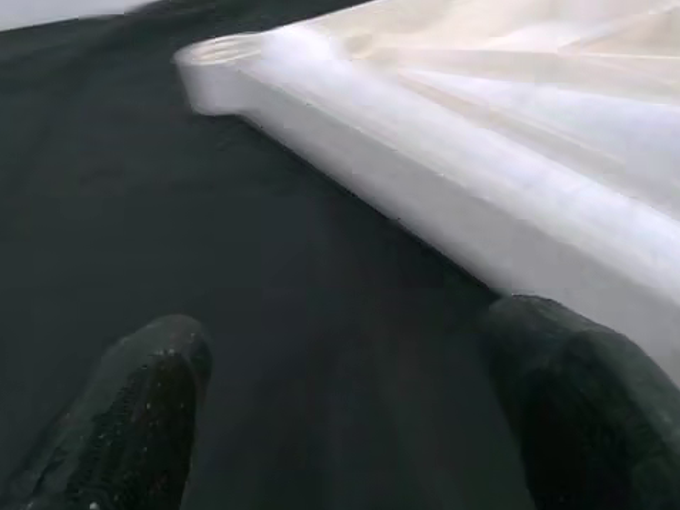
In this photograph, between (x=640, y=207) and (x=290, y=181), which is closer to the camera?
(x=640, y=207)

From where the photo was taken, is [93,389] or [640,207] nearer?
[93,389]

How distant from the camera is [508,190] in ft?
0.684

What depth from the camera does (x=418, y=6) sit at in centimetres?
37.9

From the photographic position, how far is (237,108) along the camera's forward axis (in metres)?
0.359

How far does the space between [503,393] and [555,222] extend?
114 mm

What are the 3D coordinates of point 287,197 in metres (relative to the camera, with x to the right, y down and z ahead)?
(-0.026, -0.028, 0.285)

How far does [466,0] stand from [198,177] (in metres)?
0.221

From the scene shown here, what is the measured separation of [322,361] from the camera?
0.651ft

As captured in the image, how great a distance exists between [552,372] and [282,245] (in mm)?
184

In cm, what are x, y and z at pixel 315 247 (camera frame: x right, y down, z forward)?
(-1.1, -0.3, 25.1)

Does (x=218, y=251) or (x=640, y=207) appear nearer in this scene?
(x=640, y=207)

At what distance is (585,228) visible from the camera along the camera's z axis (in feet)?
0.615

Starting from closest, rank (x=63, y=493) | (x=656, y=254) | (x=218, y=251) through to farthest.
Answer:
(x=63, y=493)
(x=656, y=254)
(x=218, y=251)

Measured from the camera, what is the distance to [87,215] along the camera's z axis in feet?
0.949

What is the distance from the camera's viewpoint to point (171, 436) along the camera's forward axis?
0.079 metres

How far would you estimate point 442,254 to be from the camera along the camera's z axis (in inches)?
9.49

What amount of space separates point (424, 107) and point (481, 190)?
0.060 m

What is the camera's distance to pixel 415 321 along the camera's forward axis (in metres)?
0.210

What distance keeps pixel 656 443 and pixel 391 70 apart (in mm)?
278

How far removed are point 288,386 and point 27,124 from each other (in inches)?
12.08

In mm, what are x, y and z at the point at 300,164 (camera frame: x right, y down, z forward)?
(-21, -48, 308)

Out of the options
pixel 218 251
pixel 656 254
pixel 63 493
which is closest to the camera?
pixel 63 493
